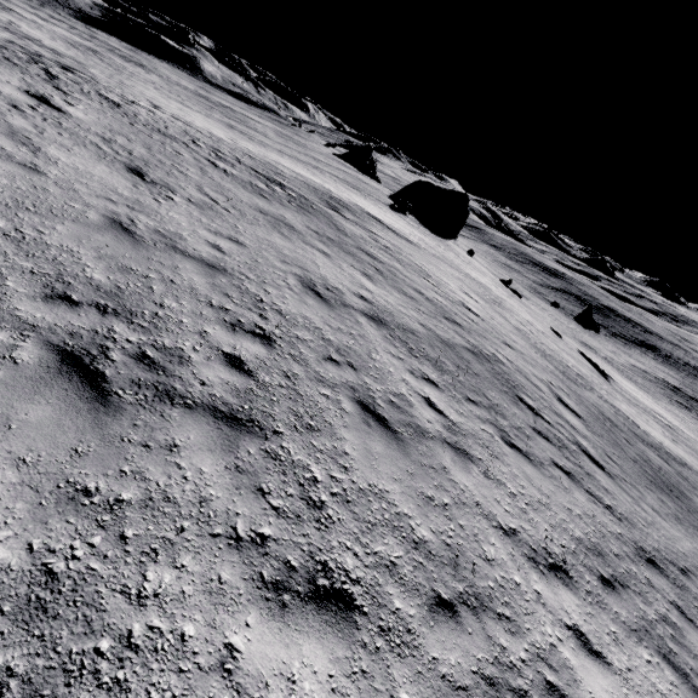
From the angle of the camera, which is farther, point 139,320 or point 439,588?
point 139,320

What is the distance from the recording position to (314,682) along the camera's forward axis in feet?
10.00

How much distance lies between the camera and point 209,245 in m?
8.56

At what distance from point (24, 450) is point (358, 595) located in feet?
10.8

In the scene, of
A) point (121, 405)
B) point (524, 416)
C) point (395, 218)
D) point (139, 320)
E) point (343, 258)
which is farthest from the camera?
point (395, 218)

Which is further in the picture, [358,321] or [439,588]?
[358,321]

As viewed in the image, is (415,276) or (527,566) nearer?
(527,566)

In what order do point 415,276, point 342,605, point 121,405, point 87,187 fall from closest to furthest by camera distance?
1. point 342,605
2. point 121,405
3. point 87,187
4. point 415,276

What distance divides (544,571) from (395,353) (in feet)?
16.0

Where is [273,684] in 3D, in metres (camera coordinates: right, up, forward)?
(-0.56, -2.46, 2.90)

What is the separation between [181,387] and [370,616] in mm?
3234

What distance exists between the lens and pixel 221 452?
4.30 metres

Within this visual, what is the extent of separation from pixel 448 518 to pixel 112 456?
421 centimetres

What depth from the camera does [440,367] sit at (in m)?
9.97

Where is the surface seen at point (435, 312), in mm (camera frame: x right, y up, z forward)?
(3096, 1348, 13893)

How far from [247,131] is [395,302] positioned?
43833 mm

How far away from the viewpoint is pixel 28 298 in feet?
15.4

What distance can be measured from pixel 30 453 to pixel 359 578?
324 cm

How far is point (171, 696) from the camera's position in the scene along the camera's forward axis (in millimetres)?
2560

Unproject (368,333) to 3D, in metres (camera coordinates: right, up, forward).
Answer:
(0.46, 0.37, 9.00)

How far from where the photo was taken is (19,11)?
162ft

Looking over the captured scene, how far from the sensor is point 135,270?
6291 millimetres

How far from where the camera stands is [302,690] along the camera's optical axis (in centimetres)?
297
